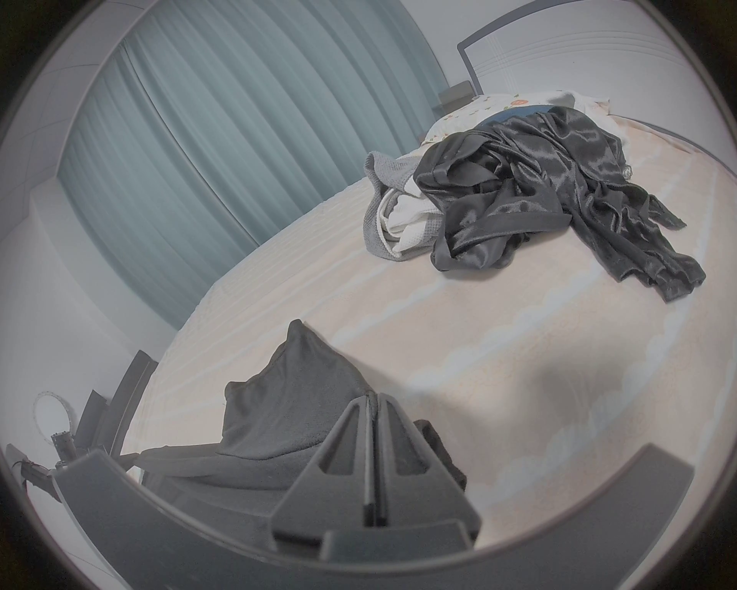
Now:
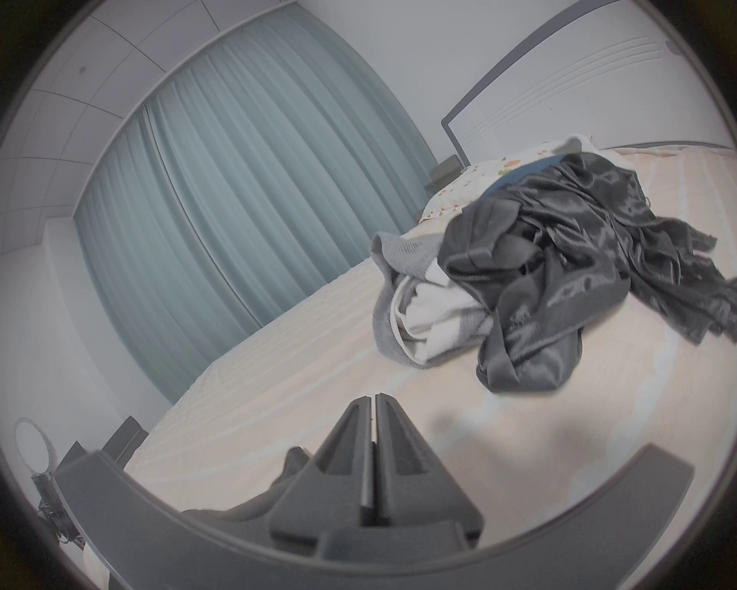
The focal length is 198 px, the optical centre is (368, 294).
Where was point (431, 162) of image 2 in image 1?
[442, 84]
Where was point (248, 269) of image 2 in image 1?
[244, 189]
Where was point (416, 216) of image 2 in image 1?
[420, 137]
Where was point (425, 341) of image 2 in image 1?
[399, 239]
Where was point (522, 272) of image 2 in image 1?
[475, 191]
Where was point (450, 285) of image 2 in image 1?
[422, 196]
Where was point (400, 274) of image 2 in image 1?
[387, 188]
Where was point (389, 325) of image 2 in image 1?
[375, 226]
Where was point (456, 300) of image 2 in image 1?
[423, 207]
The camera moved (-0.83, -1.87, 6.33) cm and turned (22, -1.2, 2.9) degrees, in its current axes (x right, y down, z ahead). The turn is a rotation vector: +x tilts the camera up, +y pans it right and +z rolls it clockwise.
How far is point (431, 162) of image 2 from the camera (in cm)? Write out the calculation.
Match in image 1: (442, 84)
Lens distortion: too large to triangulate
Estimated depth ≈ 126.0 cm
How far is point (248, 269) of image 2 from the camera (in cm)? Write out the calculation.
Match in image 1: (244, 189)
Lens distortion: too large to triangulate
Estimated depth ≈ 121.0 cm
